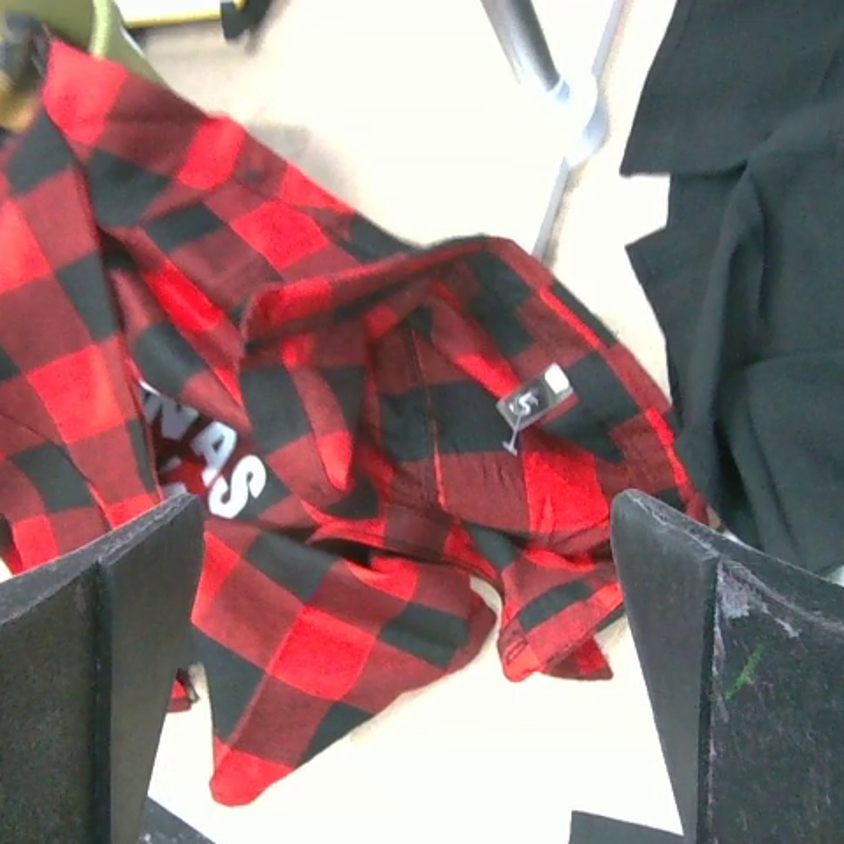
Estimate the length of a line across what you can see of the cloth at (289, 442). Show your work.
Physical size ≈ 35.2 cm
Endpoints: (2, 155), (523, 676)
Apparent size = sqrt((523 - 2)^2 + (676 - 155)^2) = 737 px
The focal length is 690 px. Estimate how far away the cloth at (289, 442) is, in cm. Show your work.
Distance from the camera = focal length * physical size / apparent size = 690 * 35.2 / 737 = 33.0 cm
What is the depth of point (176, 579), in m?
0.130
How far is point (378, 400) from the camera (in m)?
0.331
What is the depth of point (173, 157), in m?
0.343
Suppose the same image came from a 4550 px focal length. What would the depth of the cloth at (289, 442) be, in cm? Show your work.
Distance from the camera = focal length * physical size / apparent size = 4550 * 35.2 / 737 = 217.3 cm
